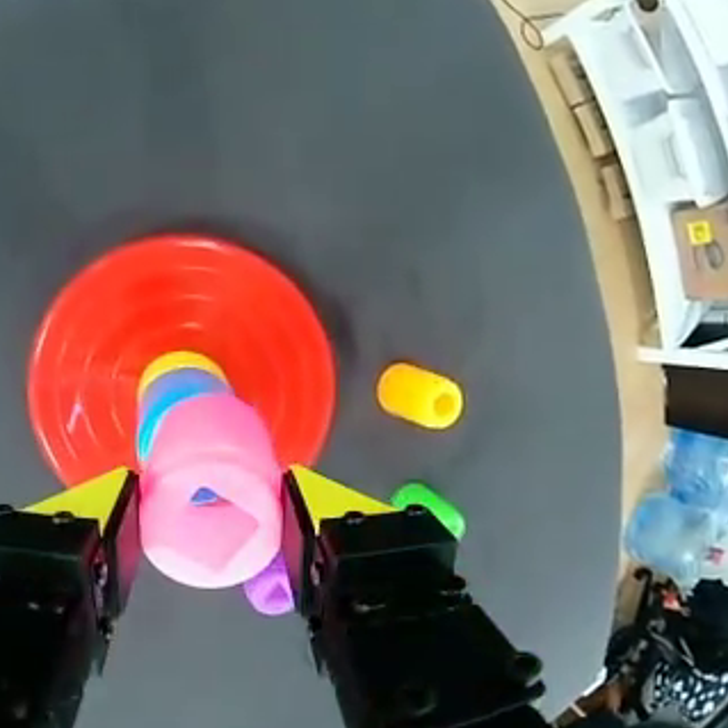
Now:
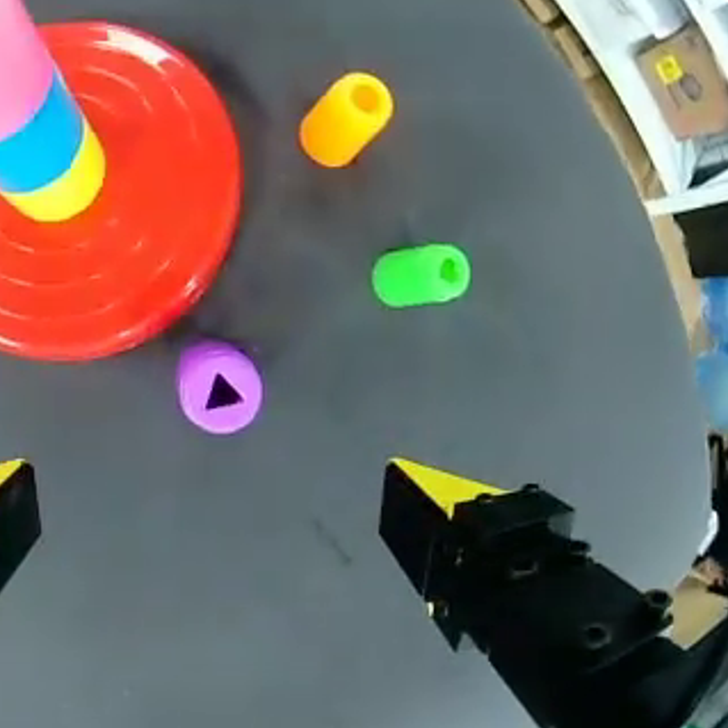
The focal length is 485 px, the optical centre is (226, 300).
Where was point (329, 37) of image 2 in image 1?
[429, 295]
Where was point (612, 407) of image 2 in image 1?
[537, 593]
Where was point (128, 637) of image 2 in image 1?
[146, 700]
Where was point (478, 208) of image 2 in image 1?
[489, 454]
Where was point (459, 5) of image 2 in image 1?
[541, 266]
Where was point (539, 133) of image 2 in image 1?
[559, 391]
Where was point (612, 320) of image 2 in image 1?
[559, 534]
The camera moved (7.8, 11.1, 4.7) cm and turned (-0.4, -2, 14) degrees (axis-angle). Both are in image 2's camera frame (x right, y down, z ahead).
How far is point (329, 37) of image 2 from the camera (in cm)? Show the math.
In image 1: (429, 295)
Lens distortion: too large to triangulate
Depth by eye ~ 24.0 cm
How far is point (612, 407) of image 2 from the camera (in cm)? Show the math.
In image 1: (537, 593)
Lens distortion: too large to triangulate
Depth by eye ~ 25.0 cm
